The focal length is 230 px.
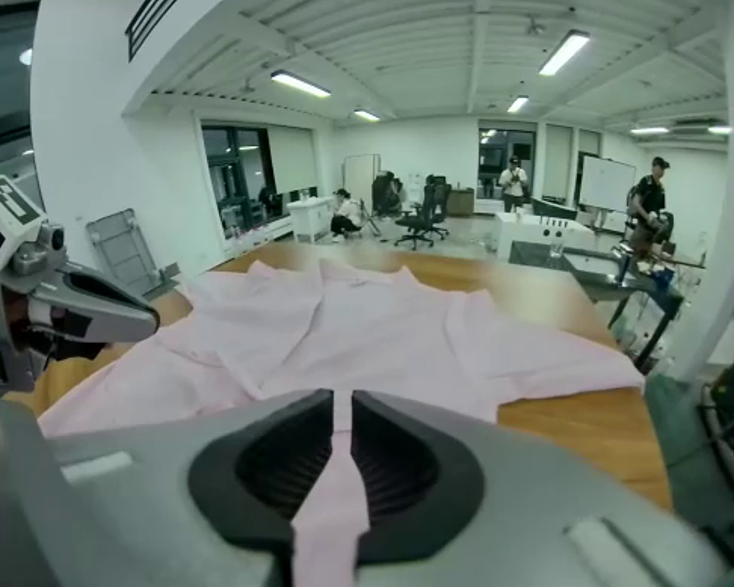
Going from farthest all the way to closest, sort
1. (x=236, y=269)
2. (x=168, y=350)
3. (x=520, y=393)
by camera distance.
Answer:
(x=236, y=269) → (x=168, y=350) → (x=520, y=393)

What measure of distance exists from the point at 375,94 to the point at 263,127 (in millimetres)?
2439

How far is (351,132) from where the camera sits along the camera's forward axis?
532.6cm

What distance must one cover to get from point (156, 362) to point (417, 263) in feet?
1.959

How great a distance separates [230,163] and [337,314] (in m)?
4.680

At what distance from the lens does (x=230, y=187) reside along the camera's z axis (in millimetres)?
3603

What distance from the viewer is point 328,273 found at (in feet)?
1.743

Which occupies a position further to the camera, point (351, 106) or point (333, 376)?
point (351, 106)

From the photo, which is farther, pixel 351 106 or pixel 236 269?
pixel 351 106

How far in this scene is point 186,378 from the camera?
0.843ft

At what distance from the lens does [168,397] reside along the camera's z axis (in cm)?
22.4

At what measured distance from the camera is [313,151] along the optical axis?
212.73 inches

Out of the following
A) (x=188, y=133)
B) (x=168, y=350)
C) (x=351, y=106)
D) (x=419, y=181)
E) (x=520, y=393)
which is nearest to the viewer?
(x=520, y=393)

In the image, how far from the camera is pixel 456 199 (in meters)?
5.321

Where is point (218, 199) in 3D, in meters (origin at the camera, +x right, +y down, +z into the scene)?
(-2.669, -1.691, 3.397)

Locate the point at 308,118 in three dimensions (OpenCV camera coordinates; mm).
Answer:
(-1370, -4411, 4679)

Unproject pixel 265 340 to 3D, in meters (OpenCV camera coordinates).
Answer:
(-0.161, 0.076, 0.337)

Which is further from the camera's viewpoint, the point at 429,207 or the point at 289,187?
the point at 289,187

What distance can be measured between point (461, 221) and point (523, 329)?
5690mm

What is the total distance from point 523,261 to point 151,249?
12.926 feet

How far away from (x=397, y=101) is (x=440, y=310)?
5.721 meters

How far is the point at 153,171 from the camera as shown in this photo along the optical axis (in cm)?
204.1

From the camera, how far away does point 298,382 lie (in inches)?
10.48
